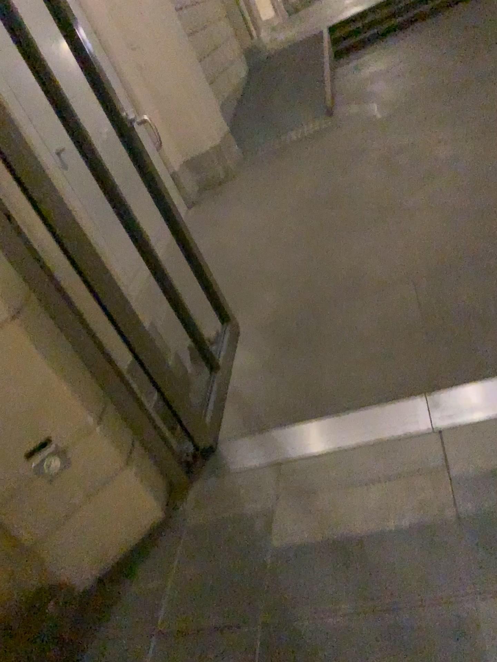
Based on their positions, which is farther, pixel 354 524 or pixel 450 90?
pixel 450 90

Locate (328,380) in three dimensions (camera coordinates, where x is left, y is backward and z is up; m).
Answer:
(-0.30, -2.02, -0.21)

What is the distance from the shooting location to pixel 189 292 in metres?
2.56

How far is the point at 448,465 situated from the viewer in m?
1.49

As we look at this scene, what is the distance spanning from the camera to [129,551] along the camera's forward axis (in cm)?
174

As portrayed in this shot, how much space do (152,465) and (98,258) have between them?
0.70m

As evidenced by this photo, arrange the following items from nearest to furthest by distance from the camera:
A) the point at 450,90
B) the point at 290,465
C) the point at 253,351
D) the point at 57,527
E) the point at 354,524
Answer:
the point at 354,524 → the point at 57,527 → the point at 290,465 → the point at 253,351 → the point at 450,90

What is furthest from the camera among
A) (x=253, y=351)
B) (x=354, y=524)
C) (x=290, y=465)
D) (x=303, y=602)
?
(x=253, y=351)

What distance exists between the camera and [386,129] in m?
4.39

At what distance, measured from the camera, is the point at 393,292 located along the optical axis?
2.33 meters

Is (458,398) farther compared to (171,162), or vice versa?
(171,162)

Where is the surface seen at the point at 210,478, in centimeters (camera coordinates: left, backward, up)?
(13, -185, -52)

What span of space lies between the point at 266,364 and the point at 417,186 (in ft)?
5.19

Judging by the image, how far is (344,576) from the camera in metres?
1.35

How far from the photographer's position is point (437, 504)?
1.40 meters

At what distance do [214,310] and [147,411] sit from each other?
27.6 inches

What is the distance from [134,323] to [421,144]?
278 centimetres

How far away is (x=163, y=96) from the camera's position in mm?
4641

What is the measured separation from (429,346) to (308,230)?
1564 mm

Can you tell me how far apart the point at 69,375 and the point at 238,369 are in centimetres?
90

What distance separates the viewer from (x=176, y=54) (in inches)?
183

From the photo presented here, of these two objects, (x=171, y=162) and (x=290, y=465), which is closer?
(x=290, y=465)

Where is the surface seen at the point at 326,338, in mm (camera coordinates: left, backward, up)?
(-325, -2258, -61)
